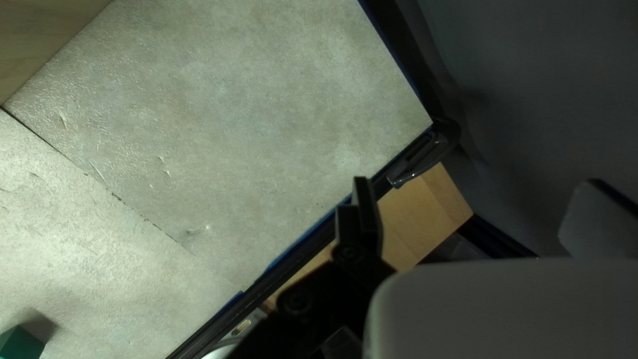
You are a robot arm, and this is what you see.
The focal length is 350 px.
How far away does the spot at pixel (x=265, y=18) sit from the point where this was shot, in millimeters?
331 millimeters.
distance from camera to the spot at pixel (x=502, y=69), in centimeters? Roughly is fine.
37 centimeters.
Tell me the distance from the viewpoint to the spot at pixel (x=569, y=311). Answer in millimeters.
68 millimeters.
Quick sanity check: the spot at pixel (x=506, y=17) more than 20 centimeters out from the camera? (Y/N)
Y.
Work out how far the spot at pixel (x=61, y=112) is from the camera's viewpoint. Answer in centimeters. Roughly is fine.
31 centimeters.
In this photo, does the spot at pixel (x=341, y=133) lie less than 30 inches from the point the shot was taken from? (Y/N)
Y.
